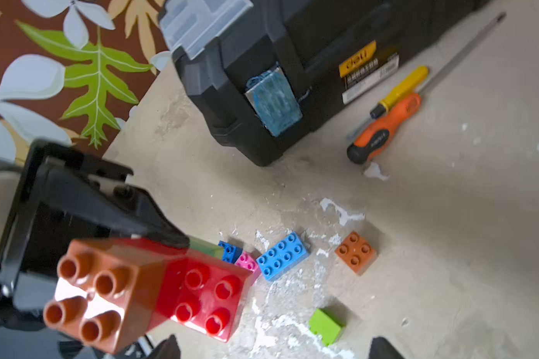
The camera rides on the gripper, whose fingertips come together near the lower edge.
- wrist-cam gripper alignment to the black toolbox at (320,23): 4.7 centimeters to the right, 12.3 centimeters up
- gripper advance to level with the black toolbox: 24.9 centimeters
